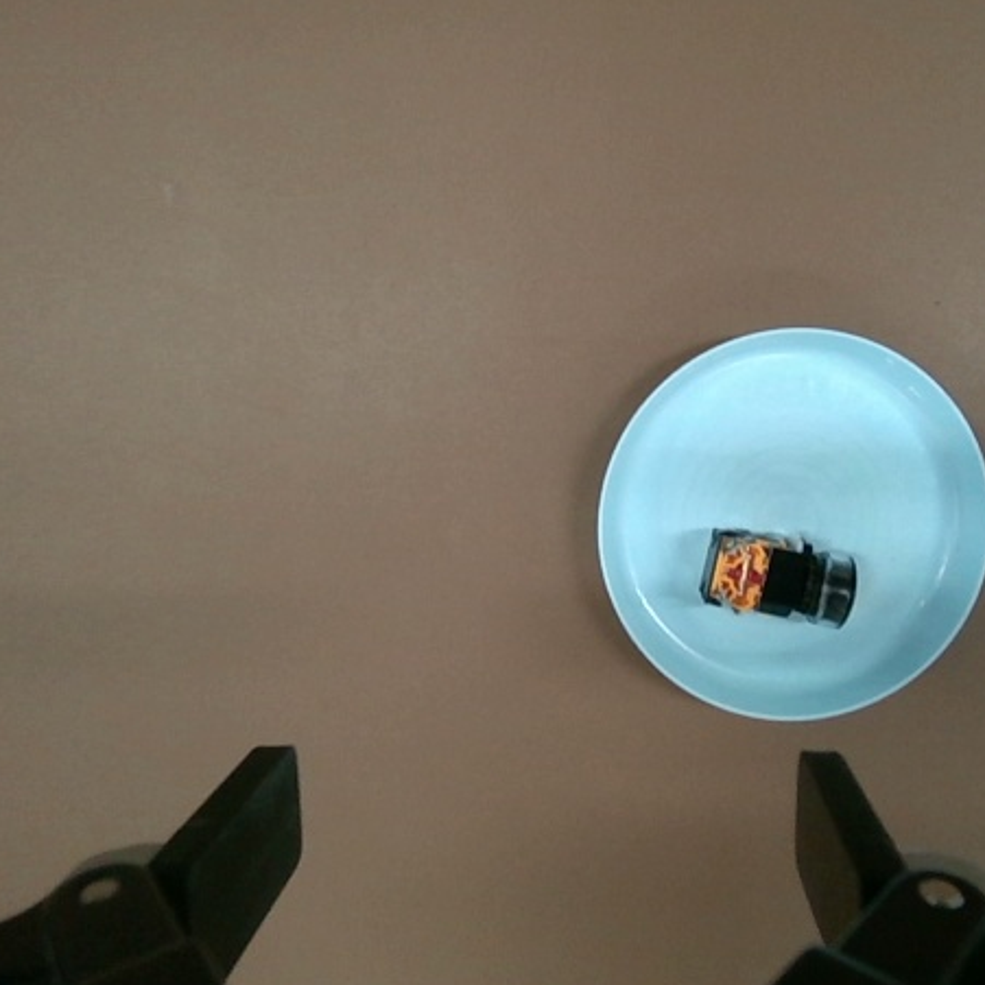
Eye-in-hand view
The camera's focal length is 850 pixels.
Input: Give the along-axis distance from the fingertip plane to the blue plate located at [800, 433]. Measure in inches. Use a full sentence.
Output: The along-axis distance from the fingertips to the blue plate located at [800, 433] works out to 9.8 inches.
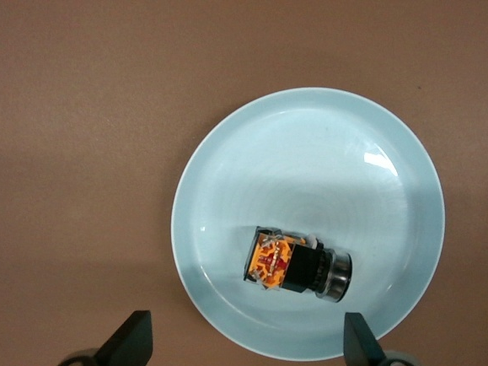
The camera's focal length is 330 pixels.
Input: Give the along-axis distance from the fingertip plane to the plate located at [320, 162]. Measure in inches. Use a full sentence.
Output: The along-axis distance from the fingertips to the plate located at [320, 162] works out to 2.9 inches.
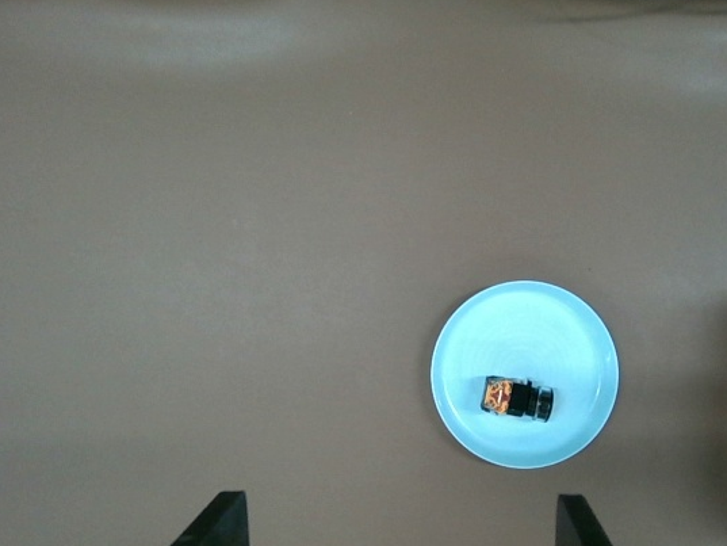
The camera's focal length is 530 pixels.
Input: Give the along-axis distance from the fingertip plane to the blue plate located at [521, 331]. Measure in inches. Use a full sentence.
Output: The along-axis distance from the fingertips to the blue plate located at [521, 331] works out to 14.7 inches.
